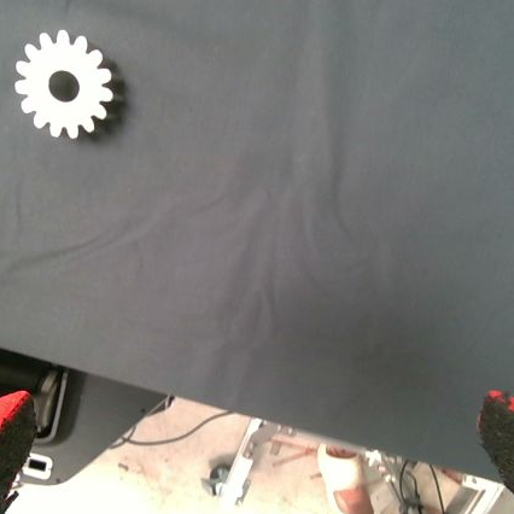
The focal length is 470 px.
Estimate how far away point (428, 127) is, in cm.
28.3
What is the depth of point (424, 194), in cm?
29.5
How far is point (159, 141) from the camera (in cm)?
27.8
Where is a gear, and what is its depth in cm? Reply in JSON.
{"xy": [63, 89], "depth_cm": 25.6}
